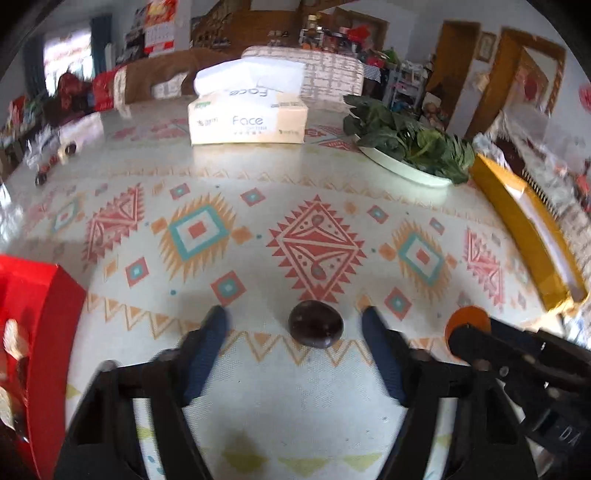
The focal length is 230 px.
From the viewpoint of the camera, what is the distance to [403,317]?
0.135 m

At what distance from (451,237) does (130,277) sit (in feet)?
0.937

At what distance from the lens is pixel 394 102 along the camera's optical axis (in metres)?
2.824

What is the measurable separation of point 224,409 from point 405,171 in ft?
0.918

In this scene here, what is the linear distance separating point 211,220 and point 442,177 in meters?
0.260

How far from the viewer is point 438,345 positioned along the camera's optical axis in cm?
12.3

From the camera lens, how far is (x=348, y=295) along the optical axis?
0.142m

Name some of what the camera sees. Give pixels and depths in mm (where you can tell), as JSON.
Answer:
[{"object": "long yellow box", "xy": [524, 229]}, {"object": "red tray", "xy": [41, 295]}, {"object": "orange", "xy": [466, 320]}, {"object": "tissue box", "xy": [246, 122], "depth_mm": 223}]

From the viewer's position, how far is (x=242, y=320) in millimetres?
124

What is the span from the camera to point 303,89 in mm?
608

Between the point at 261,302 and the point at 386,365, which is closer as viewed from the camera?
the point at 386,365

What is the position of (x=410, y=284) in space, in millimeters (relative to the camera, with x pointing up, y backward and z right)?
(-27, -152, 86)

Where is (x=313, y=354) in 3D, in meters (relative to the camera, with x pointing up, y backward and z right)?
(-0.058, -0.116, 0.010)

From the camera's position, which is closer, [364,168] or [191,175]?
[191,175]

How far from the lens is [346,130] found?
10.86 inches

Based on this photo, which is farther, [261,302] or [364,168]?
[364,168]

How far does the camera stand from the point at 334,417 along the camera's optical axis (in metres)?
0.094
